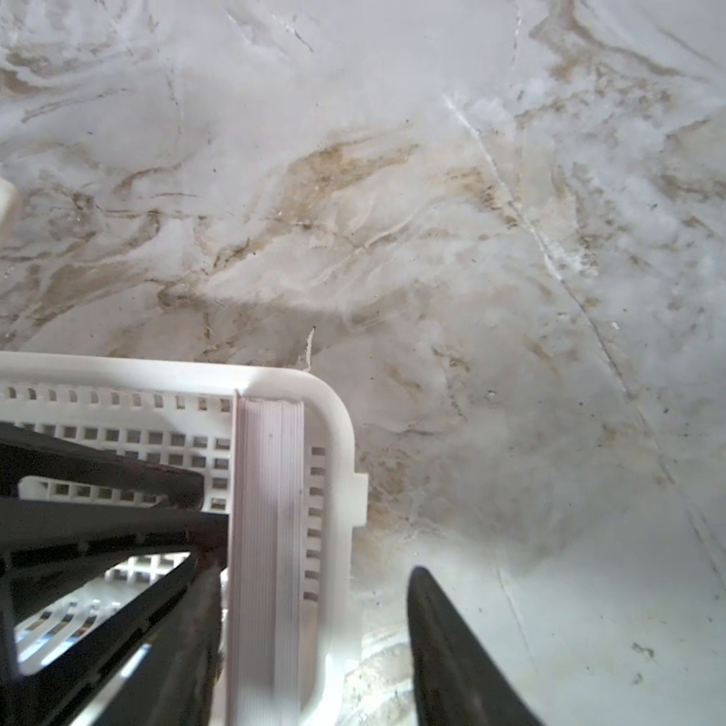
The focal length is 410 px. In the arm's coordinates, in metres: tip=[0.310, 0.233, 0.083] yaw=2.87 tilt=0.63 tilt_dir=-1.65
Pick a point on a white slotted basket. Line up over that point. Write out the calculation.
White slotted basket: pixel (147, 409)
Going straight down, the gripper lands at: (318, 567)
Error right in the picture ≈ -0.069 m
Error up in the picture ≈ 0.042 m
Picture right, in the arm's axes = (cos(yaw), sin(yaw)) = (cos(2.87), sin(2.87)) = (-0.963, 0.268)
Picture up, in the arm's axes = (-sin(yaw), cos(yaw)) = (-0.268, -0.963)
Move = error right · picture right + error up · picture up = -0.069 · (-0.963, 0.268) + 0.042 · (-0.268, -0.963) = (0.055, -0.059) m
New position = tip + move = (0.310, 0.233) + (0.055, -0.059) = (0.365, 0.174) m
Length of the move = √(0.055² + (-0.059)²) = 0.081 m
Lined up to begin with (within 0.02 m)? 0.081 ≥ 0.02, so no
